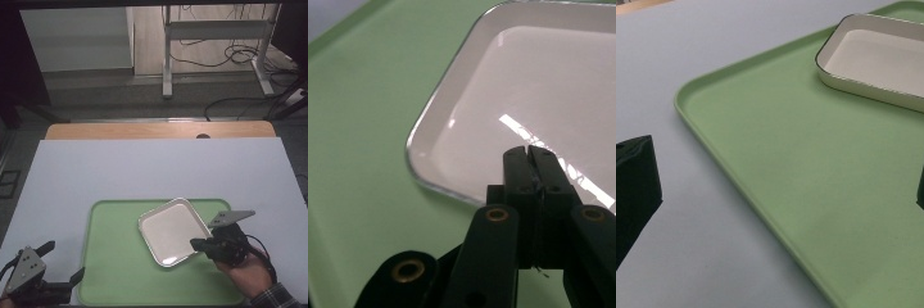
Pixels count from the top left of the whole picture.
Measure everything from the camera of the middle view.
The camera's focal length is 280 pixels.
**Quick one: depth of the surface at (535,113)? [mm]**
176 millimetres.

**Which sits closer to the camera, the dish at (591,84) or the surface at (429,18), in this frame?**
The dish at (591,84).

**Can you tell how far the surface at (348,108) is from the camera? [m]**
0.241 metres.

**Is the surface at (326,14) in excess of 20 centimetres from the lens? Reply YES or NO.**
YES.

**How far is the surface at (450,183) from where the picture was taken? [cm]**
17.7 centimetres.

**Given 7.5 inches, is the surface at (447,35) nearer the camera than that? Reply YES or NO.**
NO.

